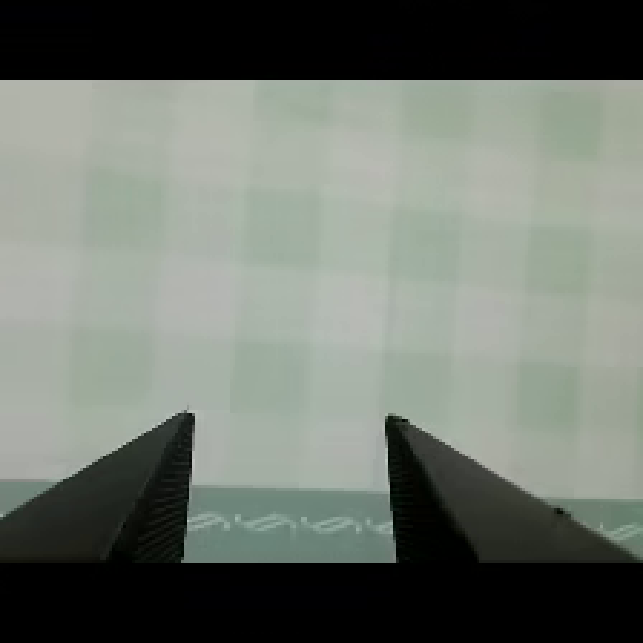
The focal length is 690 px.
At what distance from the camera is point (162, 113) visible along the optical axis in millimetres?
343

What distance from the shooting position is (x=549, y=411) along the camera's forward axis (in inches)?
15.41

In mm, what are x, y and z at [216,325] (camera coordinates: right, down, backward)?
(-42, -3, -352)

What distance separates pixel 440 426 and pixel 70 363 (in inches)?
7.77

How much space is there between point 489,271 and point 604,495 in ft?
0.487

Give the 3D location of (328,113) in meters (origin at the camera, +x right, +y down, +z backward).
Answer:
(0.015, -0.115, -0.360)

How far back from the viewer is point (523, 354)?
38.7 centimetres

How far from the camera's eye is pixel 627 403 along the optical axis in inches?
15.80

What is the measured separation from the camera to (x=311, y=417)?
364 millimetres

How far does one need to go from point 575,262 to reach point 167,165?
9.12 inches

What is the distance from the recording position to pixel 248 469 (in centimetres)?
35.8

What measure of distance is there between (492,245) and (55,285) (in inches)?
9.09

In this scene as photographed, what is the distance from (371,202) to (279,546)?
189 mm

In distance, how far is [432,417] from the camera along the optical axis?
0.377 metres

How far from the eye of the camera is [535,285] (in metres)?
0.387

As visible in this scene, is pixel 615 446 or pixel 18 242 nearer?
pixel 18 242

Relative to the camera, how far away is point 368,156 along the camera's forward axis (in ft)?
1.197

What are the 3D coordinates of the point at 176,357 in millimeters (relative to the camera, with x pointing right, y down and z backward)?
(-62, 13, -348)

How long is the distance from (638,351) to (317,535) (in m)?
0.215
